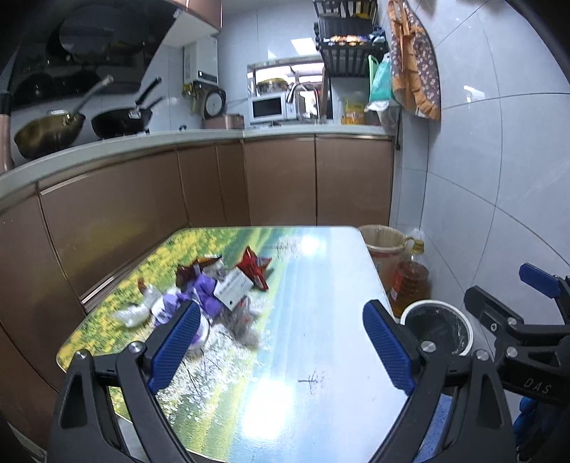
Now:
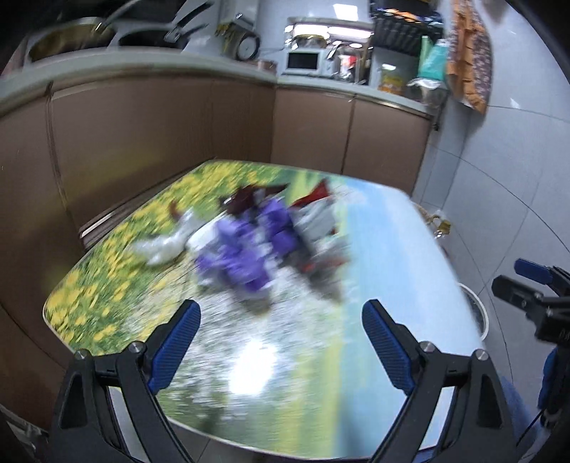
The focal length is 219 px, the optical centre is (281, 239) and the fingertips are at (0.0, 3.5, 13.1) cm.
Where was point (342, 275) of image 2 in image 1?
[261, 327]
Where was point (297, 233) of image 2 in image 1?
[218, 299]
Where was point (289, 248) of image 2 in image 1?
[218, 310]
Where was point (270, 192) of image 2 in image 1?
[205, 265]
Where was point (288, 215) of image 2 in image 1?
[213, 284]
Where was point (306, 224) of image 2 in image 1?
[221, 292]
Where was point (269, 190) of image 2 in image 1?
[203, 264]
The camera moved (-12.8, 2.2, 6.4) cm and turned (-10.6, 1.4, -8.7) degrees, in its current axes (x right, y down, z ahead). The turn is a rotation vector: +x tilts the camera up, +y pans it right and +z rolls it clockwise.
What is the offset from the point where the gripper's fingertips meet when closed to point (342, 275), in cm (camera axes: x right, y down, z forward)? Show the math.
Same point in image 1: (261, 327)
Lens distortion: small
Without the rotation = (261, 327) rotated by (10.6, -1.4, 8.7) degrees = (247, 279)
Parallax in x = 247 - 342 = -95 px
Pixels from centre = 247 - 281 = -34 px
Depth = (focal length × move right - pixels from centre × move ahead) / parallax = (219 × (-12.8) - (-34) × 6.4) / (-95) = (-2803.2 - (-217.6)) / (-95) = -2585.6 / (-95) = 27.2 cm
Right of the camera ≈ 7.8 cm
Down from the camera ≈ 4.6 cm
Offset = (right, down, depth) - fingertips = (7.8, 4.6, 27.2) - (0.0, 3.5, 13.1) = (7.8, 1.1, 14.1) cm
If I closed now, would that point be between the fingertips? no
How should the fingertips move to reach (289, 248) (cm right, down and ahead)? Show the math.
Same point in image 1: (218, 310)
Lens distortion: too large to triangulate
Depth ≈ 26.5 cm
Right of the camera = (x - centre x) × depth / focal length = (289 - 281) × 26.5 / 219 = 1.0 cm
Down from the camera = (y - centre y) × depth / focal length = (248 - 239) × 26.5 / 219 = 1.1 cm
Offset = (right, down, depth) - fingertips = (1.0, 1.1, 26.5) - (0.0, 3.5, 13.1) = (1.0, -2.4, 13.4) cm
If I closed now, would that point be between the fingertips? no
